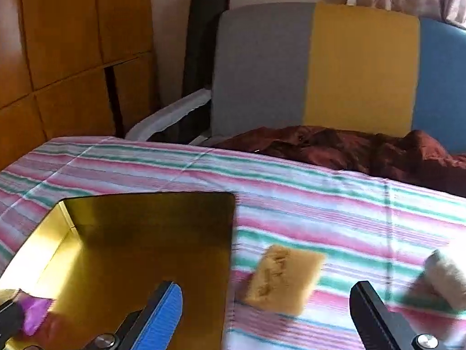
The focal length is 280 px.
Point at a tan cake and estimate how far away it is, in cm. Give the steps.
Location: (284, 281)
Opposite edges: (256, 268), (313, 290)
Size in the image = sqrt((313 - 256)^2 + (290 - 268)^2) = 61 px
Real size: about 6.0 cm
Distance = focal length * real size / size in the image = 280 * 6.0 / 61 = 27.5 cm
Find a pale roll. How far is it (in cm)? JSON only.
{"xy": [453, 278], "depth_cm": 23.6}
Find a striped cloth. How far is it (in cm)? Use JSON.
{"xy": [317, 181], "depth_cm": 45.5}
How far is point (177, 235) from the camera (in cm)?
34.9
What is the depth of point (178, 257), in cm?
31.9
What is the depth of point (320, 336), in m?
0.236
